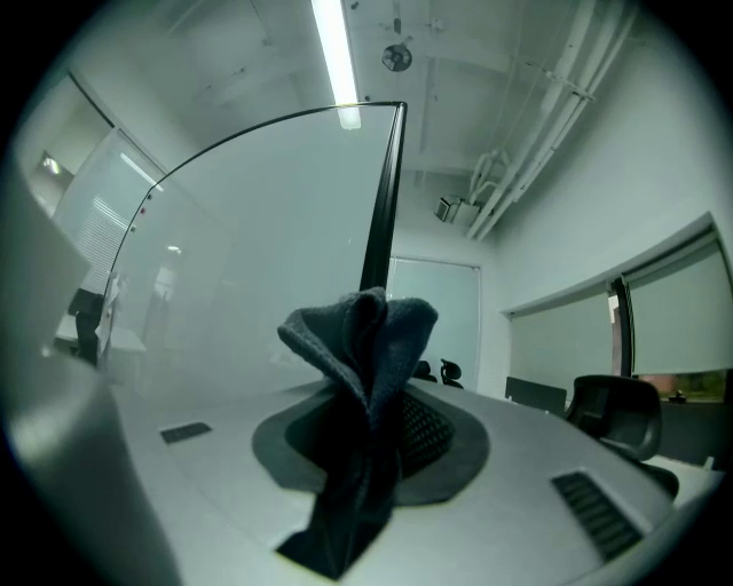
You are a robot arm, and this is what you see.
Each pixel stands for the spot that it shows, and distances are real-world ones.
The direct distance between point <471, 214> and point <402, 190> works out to 1.13 m.
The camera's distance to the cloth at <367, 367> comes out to 0.09 m.
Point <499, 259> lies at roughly 2.07 m from the camera.
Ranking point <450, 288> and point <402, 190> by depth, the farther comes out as point <402, 190>.
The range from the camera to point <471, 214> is 2.05 m.
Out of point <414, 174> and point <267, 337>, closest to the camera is point <267, 337>.
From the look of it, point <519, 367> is 1.54 m from the camera.
